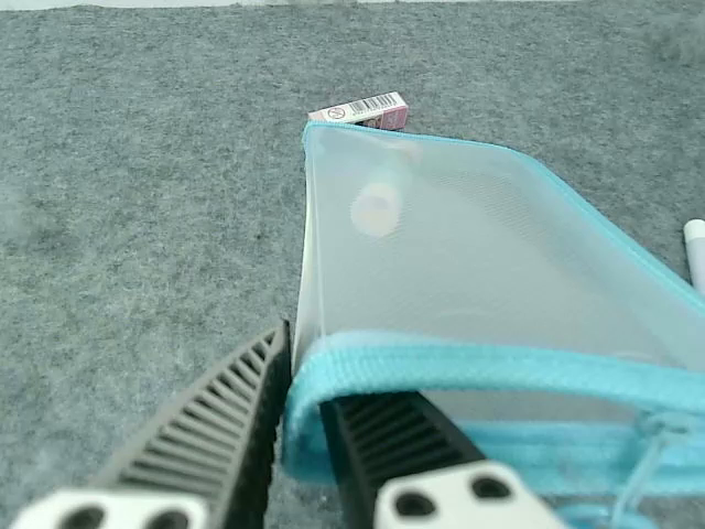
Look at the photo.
(1) Distance of the spot at (x=387, y=452) from the lens?
Options: 18.5cm | 40.4cm | 8.5cm | 88.0cm
Solution: 8.5cm
(2) Need depth of the spot at (x=229, y=292) from the camera.
Options: 22.5cm | 10.9cm
Solution: 22.5cm
(3) How far are the spot at (x=169, y=148) and the spot at (x=684, y=201) from each other?
Options: 29.0cm | 59.5cm | 122.4cm | 14.1cm
Solution: 29.0cm
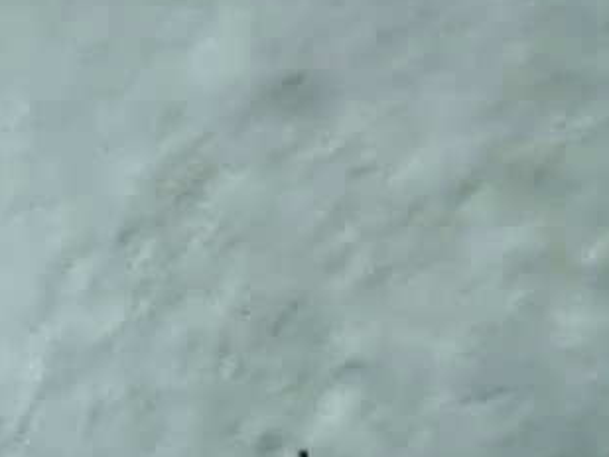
(4) Distance of the spot at (x=253, y=188) from the lens?
Options: 51.3cm | 110.4cm | 23.8cm
Solution: 23.8cm
(5) Need depth of the spot at (x=389, y=85) from the camera.
Options: 2.6cm | 11.5cm | 24.1cm | 5.5cm
Solution: 24.1cm
(6) How far are the spot at (x=324, y=298) and the spot at (x=253, y=188) from each other?
Options: 4.1cm | 6.3cm
Solution: 4.1cm
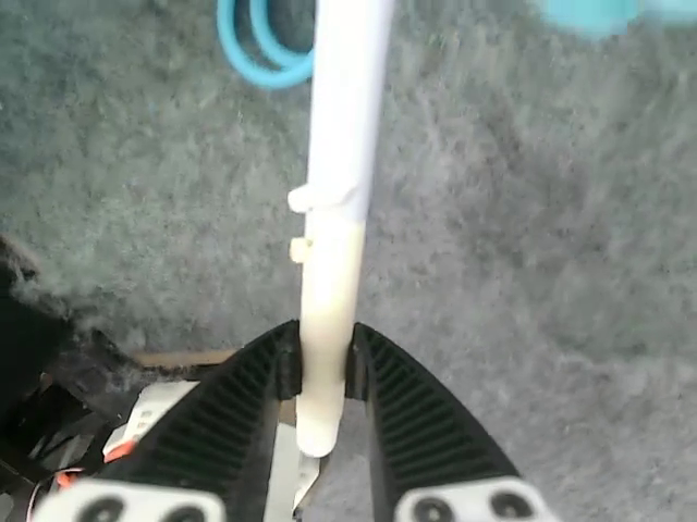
(7) Distance of the spot at (x=498, y=244) from the lens?
Options: 21.6cm | 13.6cm
Solution: 21.6cm
(8) Need depth of the pen at (x=338, y=163) from the camera.
Options: 2.5cm | 10.5cm | 1.2cm | 5.1cm
Solution: 10.5cm
(9) How far are the pen at (x=338, y=163) and the spot at (x=480, y=300) from each other?
Options: 14.6cm | 22.9cm
Solution: 14.6cm
